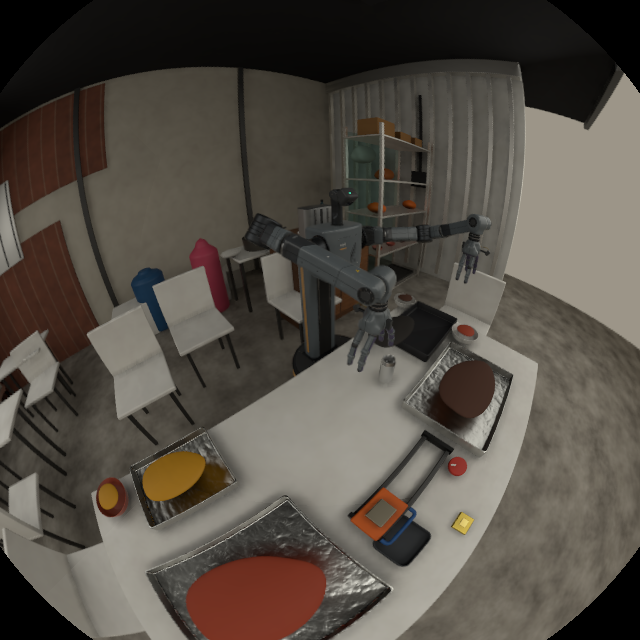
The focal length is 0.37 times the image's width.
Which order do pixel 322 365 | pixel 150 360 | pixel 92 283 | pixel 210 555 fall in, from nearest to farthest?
1. pixel 210 555
2. pixel 322 365
3. pixel 150 360
4. pixel 92 283

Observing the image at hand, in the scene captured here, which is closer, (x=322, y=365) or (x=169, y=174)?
(x=322, y=365)

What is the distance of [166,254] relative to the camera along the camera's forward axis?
277.8 cm

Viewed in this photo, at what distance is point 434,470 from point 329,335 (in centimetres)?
123.7

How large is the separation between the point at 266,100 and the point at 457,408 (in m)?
4.443

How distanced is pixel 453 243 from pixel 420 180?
1.068 m

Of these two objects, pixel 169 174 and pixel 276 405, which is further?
pixel 169 174

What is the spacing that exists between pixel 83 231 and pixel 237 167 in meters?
2.401

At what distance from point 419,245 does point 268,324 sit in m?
2.709

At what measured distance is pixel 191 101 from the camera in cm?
188.9

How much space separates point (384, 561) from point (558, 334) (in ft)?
12.141

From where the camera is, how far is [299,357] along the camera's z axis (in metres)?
1.766

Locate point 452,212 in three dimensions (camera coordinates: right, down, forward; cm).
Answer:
(193.7, -157.2, 283.4)

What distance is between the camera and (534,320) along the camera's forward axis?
2439mm

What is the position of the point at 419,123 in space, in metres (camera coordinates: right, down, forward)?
(1.462, -2.888, 2.406)

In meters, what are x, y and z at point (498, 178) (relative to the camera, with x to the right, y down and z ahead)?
(2.339, -1.854, 2.074)

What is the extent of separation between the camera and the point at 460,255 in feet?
9.969

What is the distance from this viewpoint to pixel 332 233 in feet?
3.524

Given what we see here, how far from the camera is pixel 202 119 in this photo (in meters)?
2.155

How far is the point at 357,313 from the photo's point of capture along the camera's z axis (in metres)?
2.705

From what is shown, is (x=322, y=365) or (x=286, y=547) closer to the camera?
(x=286, y=547)

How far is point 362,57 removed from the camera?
184.6 cm

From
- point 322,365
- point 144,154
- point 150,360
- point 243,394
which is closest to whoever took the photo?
point 322,365
